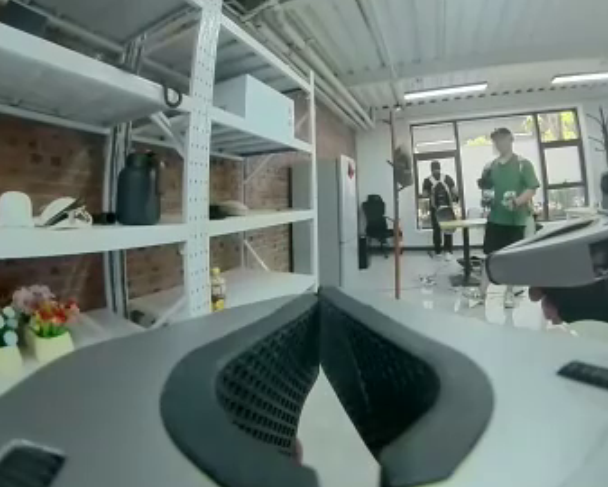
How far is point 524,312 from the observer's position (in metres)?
2.151

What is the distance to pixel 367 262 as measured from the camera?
4.299 m

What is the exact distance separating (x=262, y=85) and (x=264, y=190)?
1.228 meters

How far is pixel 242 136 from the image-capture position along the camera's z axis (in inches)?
51.54

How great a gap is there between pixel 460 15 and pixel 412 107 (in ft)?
9.748

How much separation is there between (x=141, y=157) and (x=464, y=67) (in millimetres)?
3726

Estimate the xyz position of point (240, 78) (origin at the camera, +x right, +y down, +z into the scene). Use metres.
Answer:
(-0.316, -0.771, 1.119)

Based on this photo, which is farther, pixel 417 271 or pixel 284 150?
pixel 417 271

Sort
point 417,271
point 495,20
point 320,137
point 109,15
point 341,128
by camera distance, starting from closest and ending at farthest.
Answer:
point 109,15, point 495,20, point 320,137, point 417,271, point 341,128

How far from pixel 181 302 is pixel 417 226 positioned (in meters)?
4.833

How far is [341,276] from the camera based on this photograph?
8.614 feet

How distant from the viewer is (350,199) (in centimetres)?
275.9

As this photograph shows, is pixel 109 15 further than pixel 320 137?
No

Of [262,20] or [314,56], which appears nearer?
[262,20]

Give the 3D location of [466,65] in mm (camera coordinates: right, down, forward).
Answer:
(2104, -2149, 2621)

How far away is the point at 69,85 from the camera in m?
0.525

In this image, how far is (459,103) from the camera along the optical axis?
4353 mm

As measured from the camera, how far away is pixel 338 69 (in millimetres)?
3124

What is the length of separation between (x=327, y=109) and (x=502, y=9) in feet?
8.656

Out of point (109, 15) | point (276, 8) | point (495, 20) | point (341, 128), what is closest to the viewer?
point (109, 15)

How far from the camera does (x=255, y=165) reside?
212.6 centimetres

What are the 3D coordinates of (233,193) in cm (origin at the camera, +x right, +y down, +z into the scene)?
(-53.6, -36.1, 201.7)

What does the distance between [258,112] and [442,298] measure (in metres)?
2.611
